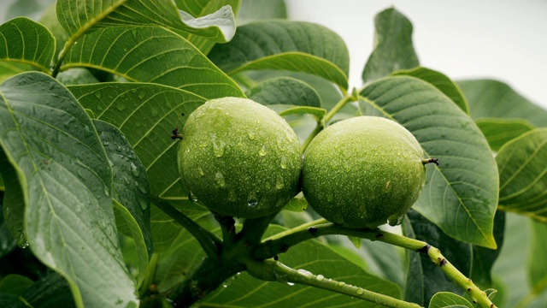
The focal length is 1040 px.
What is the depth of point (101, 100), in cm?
41.0
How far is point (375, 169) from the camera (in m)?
0.397
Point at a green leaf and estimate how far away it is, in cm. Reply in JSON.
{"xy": [152, 59], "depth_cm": 44.1}
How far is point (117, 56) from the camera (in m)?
0.442
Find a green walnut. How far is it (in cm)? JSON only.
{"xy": [363, 172], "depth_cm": 39.7}
